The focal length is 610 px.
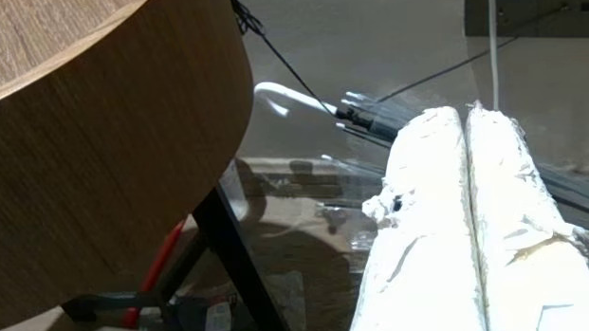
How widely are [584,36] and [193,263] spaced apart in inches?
25.85

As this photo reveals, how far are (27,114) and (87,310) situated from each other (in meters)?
0.707

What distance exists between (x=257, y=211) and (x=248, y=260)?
1.512 feet

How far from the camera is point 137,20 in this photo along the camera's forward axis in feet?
1.224

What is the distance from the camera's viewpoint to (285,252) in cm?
99.9

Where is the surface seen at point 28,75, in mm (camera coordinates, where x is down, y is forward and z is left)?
(-47, 347, 135)

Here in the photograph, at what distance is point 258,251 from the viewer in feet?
3.321

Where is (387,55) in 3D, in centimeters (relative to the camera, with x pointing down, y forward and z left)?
(-14.6, 81.1, -12.5)

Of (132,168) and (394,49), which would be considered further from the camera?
(394,49)

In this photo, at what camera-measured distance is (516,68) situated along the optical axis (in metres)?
0.781

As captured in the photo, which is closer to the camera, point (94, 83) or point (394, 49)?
point (94, 83)

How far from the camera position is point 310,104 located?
0.865 m

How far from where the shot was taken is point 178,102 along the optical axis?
16.66 inches

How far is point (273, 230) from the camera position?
40.63 inches

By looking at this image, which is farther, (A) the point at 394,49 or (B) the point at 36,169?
(A) the point at 394,49

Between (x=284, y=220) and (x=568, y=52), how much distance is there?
0.533 metres

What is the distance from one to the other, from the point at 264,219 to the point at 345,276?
187 millimetres

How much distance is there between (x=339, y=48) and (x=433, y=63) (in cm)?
12.9

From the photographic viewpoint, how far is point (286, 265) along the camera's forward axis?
3.221 ft

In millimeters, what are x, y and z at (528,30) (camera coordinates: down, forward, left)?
(-168, 721, -290)

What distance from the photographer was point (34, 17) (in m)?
0.400
